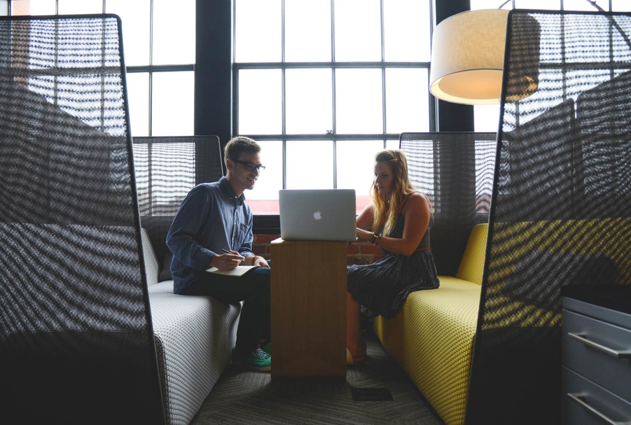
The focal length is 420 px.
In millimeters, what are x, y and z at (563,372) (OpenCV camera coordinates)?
(666, 429, 1122)

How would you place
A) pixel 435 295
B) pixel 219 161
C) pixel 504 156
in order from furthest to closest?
1. pixel 219 161
2. pixel 435 295
3. pixel 504 156

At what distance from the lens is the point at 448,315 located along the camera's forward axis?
157 centimetres

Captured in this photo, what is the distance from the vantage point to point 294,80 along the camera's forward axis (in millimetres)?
3195

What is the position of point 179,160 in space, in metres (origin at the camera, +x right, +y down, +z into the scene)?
(-0.91, -0.35, 2.82)

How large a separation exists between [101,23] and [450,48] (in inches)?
56.6

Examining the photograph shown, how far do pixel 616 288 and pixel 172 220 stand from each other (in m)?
2.38

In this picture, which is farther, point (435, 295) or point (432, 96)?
point (432, 96)

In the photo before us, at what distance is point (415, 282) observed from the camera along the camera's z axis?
2.19 metres

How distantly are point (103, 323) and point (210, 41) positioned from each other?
8.29 ft

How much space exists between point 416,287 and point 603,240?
1.12 meters

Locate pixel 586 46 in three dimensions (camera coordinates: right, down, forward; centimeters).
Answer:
(71, -43, 109)

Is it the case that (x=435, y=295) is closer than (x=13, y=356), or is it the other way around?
(x=13, y=356)

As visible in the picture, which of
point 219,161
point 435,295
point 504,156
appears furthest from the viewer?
point 219,161

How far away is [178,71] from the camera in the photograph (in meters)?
3.19

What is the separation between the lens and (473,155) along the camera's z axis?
8.92 ft

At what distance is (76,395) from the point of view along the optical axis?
117cm

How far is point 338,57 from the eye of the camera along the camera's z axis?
320 centimetres

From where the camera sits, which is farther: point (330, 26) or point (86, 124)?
point (330, 26)

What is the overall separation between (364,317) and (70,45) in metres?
2.38

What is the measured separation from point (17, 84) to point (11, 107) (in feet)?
0.21

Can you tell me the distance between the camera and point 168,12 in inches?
127

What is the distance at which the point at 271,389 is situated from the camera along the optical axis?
6.24ft
